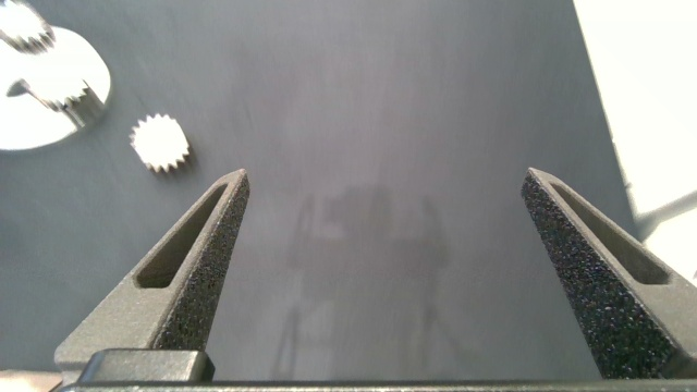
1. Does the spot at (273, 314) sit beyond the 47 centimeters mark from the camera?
no
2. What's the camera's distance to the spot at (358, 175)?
about 32.5 centimeters
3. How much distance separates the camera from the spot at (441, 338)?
about 27.0 centimeters
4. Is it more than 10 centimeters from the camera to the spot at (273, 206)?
yes
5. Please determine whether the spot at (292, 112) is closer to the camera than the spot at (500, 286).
no
